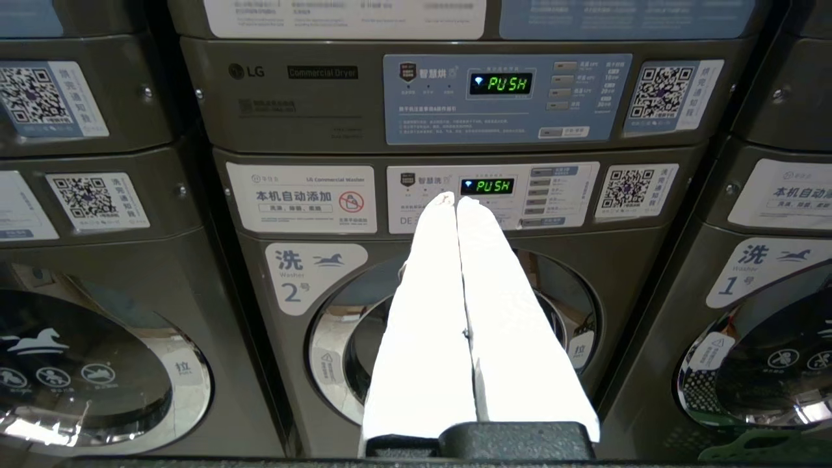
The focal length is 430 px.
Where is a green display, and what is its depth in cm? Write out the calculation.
Position in the image: (486, 187)
Edge pixels: (460, 187), (513, 186)
Size in the image = √((513 − 460)² + (187 − 186)²) = 53 px
Actual size ≈ 7.0 cm
Depth = focal length × actual size / size in the image = 430 × 7.0 / 53 = 56.8 cm
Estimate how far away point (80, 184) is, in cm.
54.6
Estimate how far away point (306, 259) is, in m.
0.63
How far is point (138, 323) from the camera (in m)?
0.71
